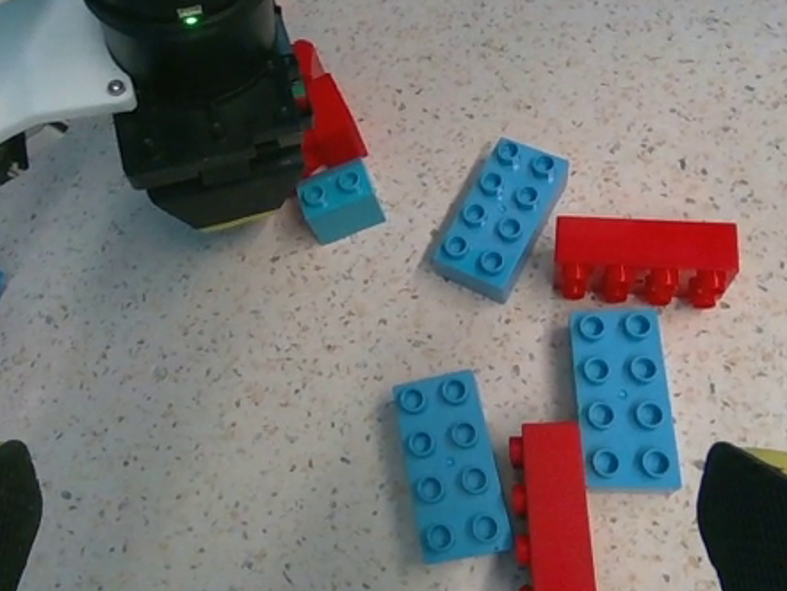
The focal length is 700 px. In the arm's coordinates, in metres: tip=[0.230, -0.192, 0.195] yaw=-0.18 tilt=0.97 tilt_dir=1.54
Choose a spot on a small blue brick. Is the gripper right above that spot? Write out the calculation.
Small blue brick: pixel (340, 203)
Going straight down, the gripper lands at: (477, 545)
Error right in the image ≈ -0.048 m
Error up in the image ≈ 0.134 m
Image right, in the arm's axes = (cos(yaw), sin(yaw)) = (cos(-0.18), sin(-0.18)) = (0.984, -0.179)
Image up, in the arm's axes = (-sin(yaw), cos(yaw)) = (0.179, 0.984)
Move = error right · image right + error up · image up = -0.048 · (0.984, -0.179) + 0.134 · (0.179, 0.984) = (-0.023, 0.140) m
Target = tip + move = (0.230, -0.192) + (-0.023, 0.140) = (0.207, -0.052) m
Distance to move = √((-0.023)² + 0.140²) = 0.142 m
Lined up (within 0.02 m)? 0.142 ≥ 0.02, so no
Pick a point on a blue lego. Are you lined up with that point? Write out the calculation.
Blue lego: pixel (616, 346)
Going straight down, the gripper lands at: (477, 545)
Error right in the image ≈ 0.056 m
Error up in the image ≈ 0.066 m
Image right, in the arm's axes = (cos(yaw), sin(yaw)) = (cos(-0.18), sin(-0.18)) = (0.984, -0.179)
Image up, in the arm's axes = (-sin(yaw), cos(yaw)) = (0.179, 0.984)
Move = error right · image right + error up · image up = 0.056 · (0.984, -0.179) + 0.066 · (0.179, 0.984) = (0.067, 0.055) m
Target = tip + move = (0.230, -0.192) + (0.067, 0.055) = (0.297, -0.137) m
Distance to move = √(0.067² + 0.055²) = 0.087 m
Lined up (within 0.02 m)? 0.087 ≥ 0.02, so no
